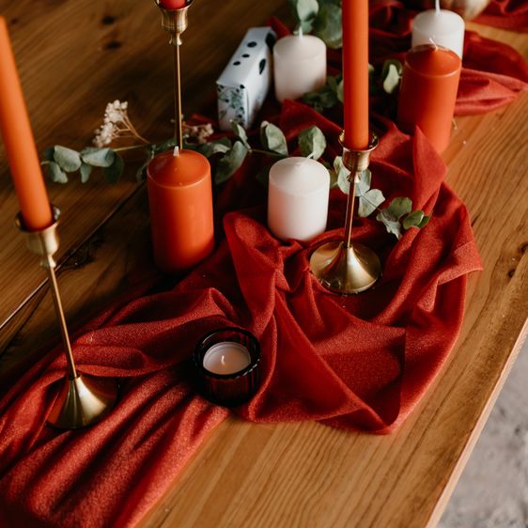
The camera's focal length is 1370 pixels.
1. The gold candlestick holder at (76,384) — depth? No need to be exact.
1.22m
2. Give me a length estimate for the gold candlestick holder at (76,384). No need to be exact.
0.20m
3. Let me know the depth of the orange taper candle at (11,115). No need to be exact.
1.06m
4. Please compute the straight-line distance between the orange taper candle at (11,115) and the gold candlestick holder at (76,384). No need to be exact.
0.29m
